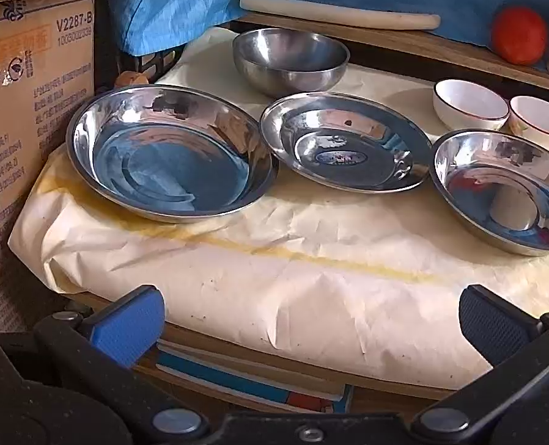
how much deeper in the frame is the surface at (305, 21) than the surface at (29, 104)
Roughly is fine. About 20 centimetres
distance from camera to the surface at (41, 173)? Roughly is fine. About 32 centimetres
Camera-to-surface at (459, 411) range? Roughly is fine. About 6 centimetres
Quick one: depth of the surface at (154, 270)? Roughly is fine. About 26 centimetres
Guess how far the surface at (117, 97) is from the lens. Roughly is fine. About 36 centimetres
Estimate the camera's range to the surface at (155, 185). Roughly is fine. About 34 centimetres
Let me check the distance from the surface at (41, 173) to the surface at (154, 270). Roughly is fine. About 14 centimetres
